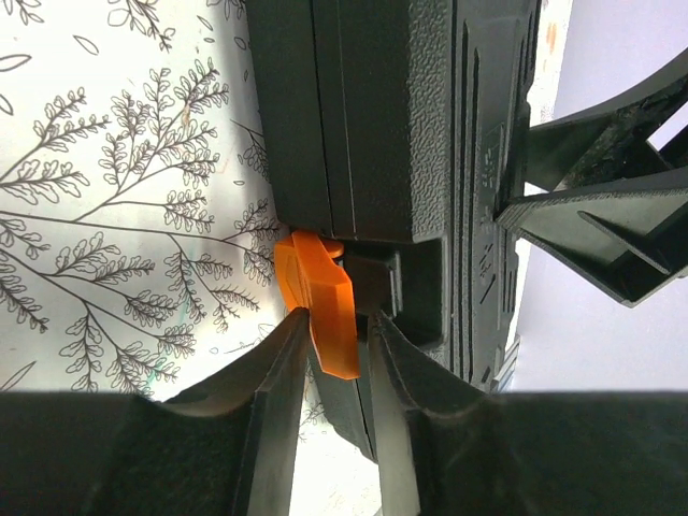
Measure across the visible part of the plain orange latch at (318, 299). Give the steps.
Actual span ≈ 5.2 cm
Endpoints: (303, 231), (336, 375)
Span in pixels = sqrt((336 - 303)^2 + (375 - 231)^2) = 148 px
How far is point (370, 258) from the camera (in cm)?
14.5
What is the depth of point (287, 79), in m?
0.126
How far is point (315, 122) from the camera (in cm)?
12.5
